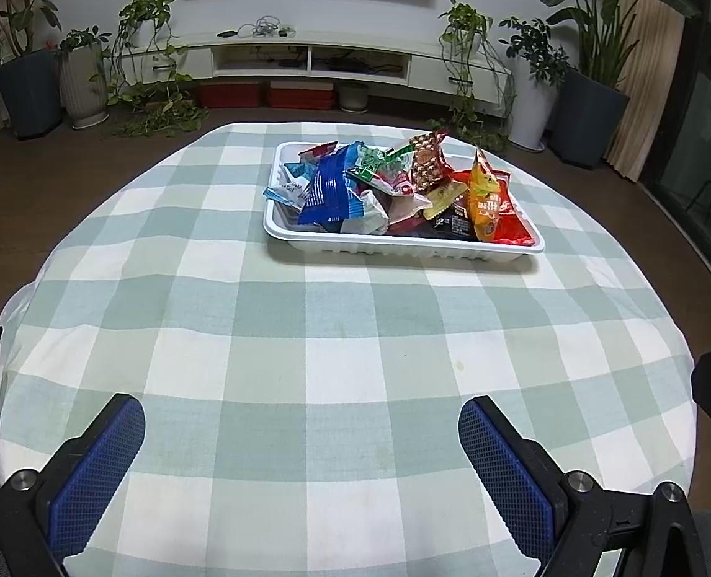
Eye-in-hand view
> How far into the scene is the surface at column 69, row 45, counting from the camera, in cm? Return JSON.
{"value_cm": 142}
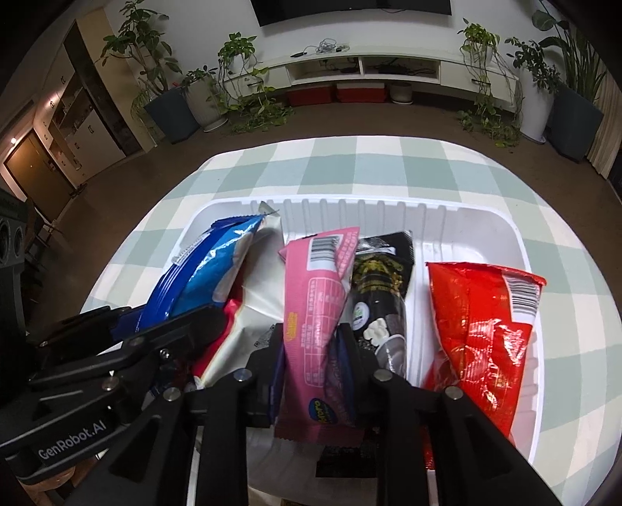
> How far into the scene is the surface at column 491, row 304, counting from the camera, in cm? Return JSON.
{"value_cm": 10}
